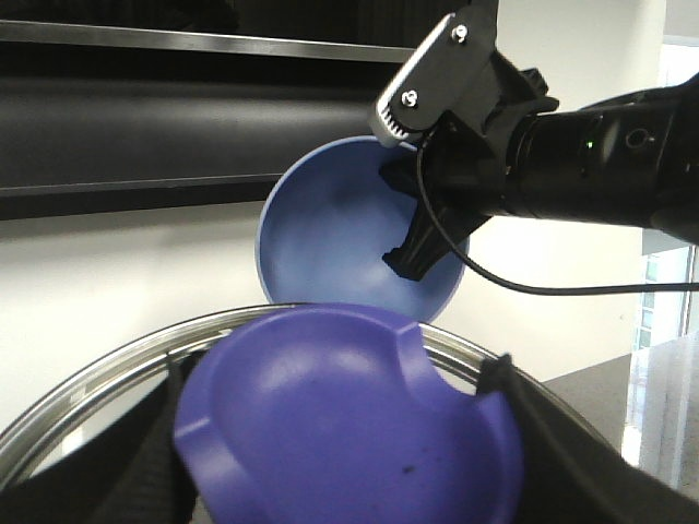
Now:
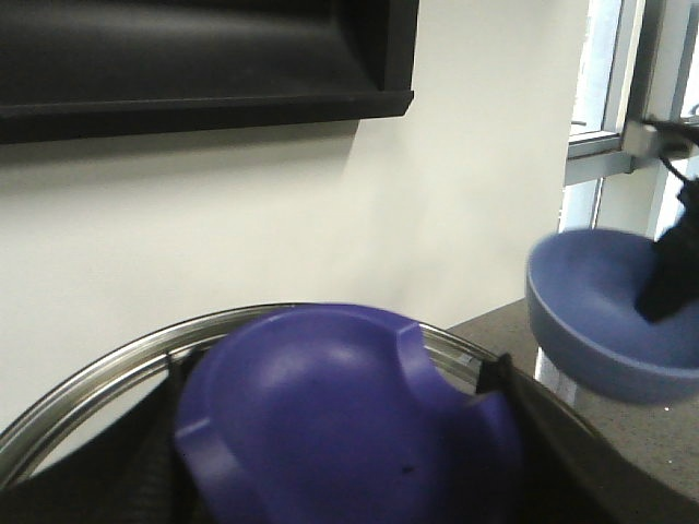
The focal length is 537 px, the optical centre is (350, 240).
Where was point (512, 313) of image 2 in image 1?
[595, 375]
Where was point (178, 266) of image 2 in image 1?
hidden
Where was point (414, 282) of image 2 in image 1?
[491, 339]
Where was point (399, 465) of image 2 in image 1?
moved
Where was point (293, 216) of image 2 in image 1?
hidden
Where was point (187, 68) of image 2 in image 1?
[297, 152]
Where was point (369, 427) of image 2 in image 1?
moved
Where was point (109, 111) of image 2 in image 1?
[240, 187]
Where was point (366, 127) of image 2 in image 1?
hidden
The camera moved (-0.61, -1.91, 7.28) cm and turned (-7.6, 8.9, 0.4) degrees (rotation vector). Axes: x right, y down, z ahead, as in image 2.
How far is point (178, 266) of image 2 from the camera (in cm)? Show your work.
In image 1: hidden, so can't triangulate
Estimated depth: about 47.0 cm
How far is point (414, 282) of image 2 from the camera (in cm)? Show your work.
In image 1: (491, 339)
Lens distortion: small
Corrected for the turn = (491, 339) rotated by (7.6, -8.9, -0.4) degrees = (404, 264)
Shift in y = 264 - 282 = -18 px
Pixels from centre = 264 - 240 = 24 px
Depth = (focal length * move down - pixels from centre * move ahead) / shift = (537 * (-1.91) - 24 * 7.28) / (-18) = (-1025.67 - 174.72) / (-18) = -1200.39 / (-18) = 66.7 cm
